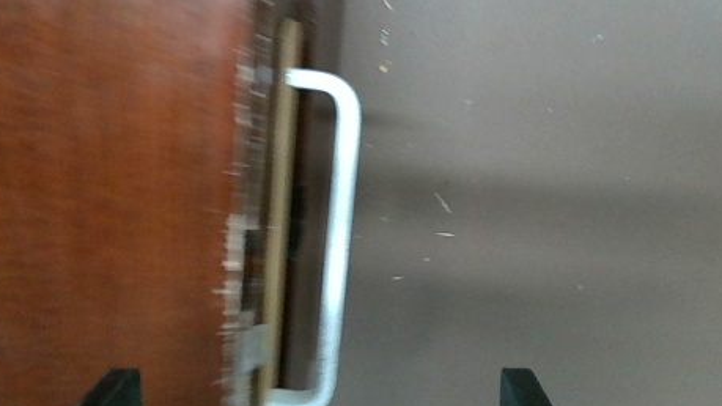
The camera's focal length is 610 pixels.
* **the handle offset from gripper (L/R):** 2.4cm to the left.
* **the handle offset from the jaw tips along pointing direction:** 11.0cm.
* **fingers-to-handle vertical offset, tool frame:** 6.2cm down.
